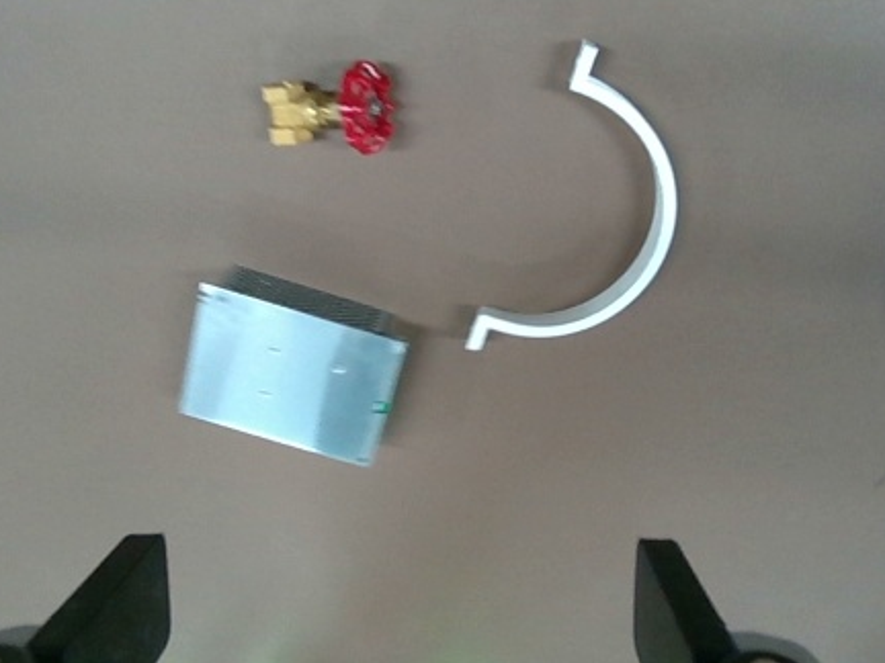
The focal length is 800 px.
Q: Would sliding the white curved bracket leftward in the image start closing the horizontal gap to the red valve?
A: Yes
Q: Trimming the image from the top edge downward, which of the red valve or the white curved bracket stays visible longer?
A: The white curved bracket
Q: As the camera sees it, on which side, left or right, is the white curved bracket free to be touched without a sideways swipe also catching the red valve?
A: Right
